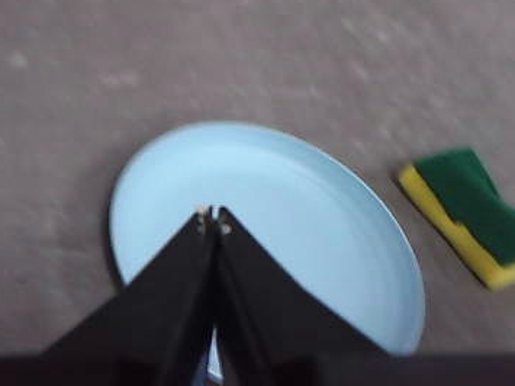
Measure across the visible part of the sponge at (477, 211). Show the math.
Physical span ≈ 5.0 cm
Edges: (448, 241), (497, 192)
Apparent span = √((497 − 448)² + (241 − 192)²) = 69 px
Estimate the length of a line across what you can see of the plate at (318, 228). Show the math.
Physical span ≈ 20.2 cm
Edges: (115, 185), (418, 262)
Apparent span = √((418 − 115)² + (262 − 185)²) = 313 px
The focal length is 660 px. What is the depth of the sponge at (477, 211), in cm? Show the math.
Depth = focal length × physical span ÷ apparent span = 660 × 5.0 ÷ 69 = 47.8 cm
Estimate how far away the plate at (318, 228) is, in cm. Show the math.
Depth = focal length × physical span ÷ apparent span = 660 × 20.2 ÷ 313 = 42.6 cm
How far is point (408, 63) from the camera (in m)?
0.663
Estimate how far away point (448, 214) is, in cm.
47.5
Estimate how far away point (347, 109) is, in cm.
57.3
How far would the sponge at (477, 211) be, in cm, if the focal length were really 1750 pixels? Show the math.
Depth = focal length × physical span ÷ apparent span = 1750 × 5.0 ÷ 69 = 126.8 cm
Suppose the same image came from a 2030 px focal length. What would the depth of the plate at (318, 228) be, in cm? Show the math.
Depth = focal length × physical span ÷ apparent span = 2030 × 20.2 ÷ 313 = 131.0 cm
